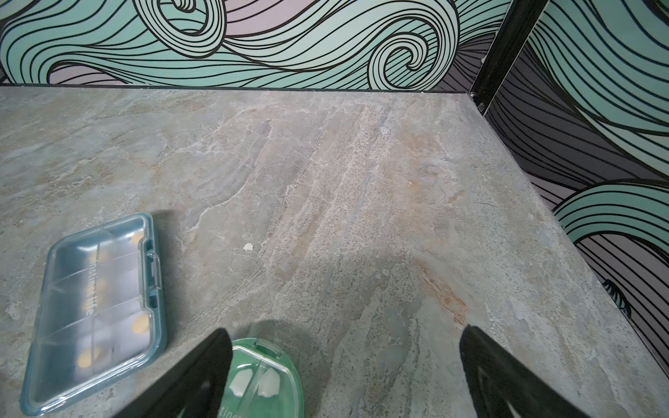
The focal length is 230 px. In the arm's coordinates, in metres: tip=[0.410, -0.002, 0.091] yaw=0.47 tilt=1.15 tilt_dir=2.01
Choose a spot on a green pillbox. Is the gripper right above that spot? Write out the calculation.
Green pillbox: pixel (265, 380)
Where the gripper would land: (329, 369)
Gap right in the picture ≈ -0.040 m
Gap up in the picture ≈ -0.008 m
Picture right, in the arm's axes = (cos(yaw), sin(yaw)) = (cos(0.47), sin(0.47)) = (0.892, 0.453)
Picture up, in the arm's axes = (-sin(yaw), cos(yaw)) = (-0.453, 0.892)
Move = gap right * picture right + gap up * picture up = -0.040 * (0.892, 0.453) + (-0.008) * (-0.453, 0.892) = (-0.032, -0.025) m
Target = tip + move = (0.410, -0.002) + (-0.032, -0.025) = (0.378, -0.027) m
Length of the move = sqrt((-0.032)^2 + (-0.025)^2) = 0.041 m
Lined up (within 0.02 m)? 0.041 >= 0.02, so no
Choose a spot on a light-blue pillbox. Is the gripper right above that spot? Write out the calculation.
Light-blue pillbox: pixel (97, 307)
Where the gripper would land: (329, 369)
Gap right in the picture ≈ -0.172 m
Gap up in the picture ≈ 0.031 m
Picture right, in the arm's axes = (cos(yaw), sin(yaw)) = (cos(0.47), sin(0.47)) = (0.892, 0.453)
Picture up, in the arm's axes = (-sin(yaw), cos(yaw)) = (-0.453, 0.892)
Move = gap right * picture right + gap up * picture up = -0.172 * (0.892, 0.453) + 0.031 * (-0.453, 0.892) = (-0.167, -0.050) m
Target = tip + move = (0.410, -0.002) + (-0.167, -0.050) = (0.243, -0.052) m
Length of the move = sqrt((-0.167)^2 + (-0.050)^2) = 0.174 m
Lined up (within 0.02 m)? 0.174 >= 0.02, so no
